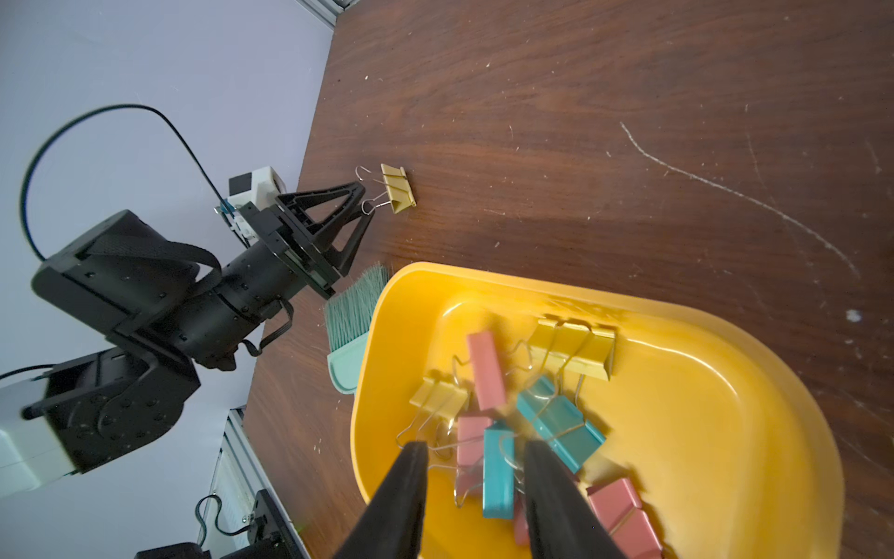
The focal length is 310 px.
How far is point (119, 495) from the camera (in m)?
0.522
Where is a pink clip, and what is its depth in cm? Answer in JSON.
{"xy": [482, 350], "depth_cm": 23.6}
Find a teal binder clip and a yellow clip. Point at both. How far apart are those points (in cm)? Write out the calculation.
Teal binder clip: at (551, 412), depth ≈ 19.9 cm
Yellow clip: at (575, 346), depth ≈ 19.7 cm
Difference in the image plane ≈ 4.2 cm
Depth difference = 19.9 − 19.7 = 0.2 cm
Straight-line distance = √(difference in the image plane² + depth difference²) = √(4.2² + 0.2²) = 4.2 cm
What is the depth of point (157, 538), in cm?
57.1
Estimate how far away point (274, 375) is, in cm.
50.2
